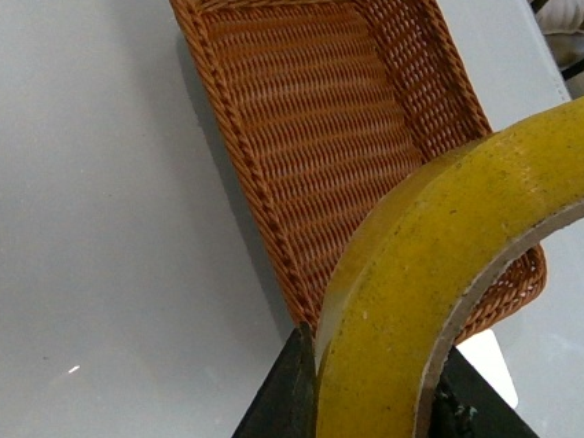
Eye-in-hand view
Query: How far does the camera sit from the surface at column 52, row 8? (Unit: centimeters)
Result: 38.7 cm.
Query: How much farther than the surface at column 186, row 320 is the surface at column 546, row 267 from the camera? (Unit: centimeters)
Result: Around 7.5 cm, I think.
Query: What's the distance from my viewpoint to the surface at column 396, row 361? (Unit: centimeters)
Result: The camera is 7.9 cm from the surface at column 396, row 361.
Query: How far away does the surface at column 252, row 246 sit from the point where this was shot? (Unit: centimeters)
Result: That's 38.9 cm.
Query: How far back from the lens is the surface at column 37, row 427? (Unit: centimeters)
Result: Roughly 30.1 cm.
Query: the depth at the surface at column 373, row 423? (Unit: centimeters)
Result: The camera is 7.9 cm from the surface at column 373, row 423.
